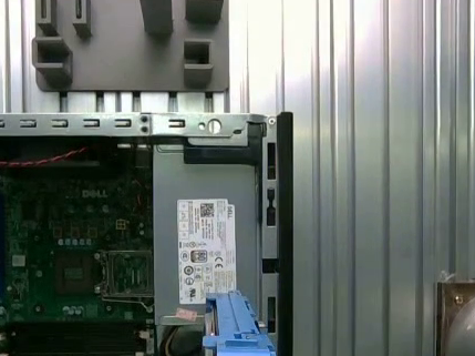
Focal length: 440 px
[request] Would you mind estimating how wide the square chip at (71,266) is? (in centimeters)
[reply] 3.8
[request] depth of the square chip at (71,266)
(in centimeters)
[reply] 46.0
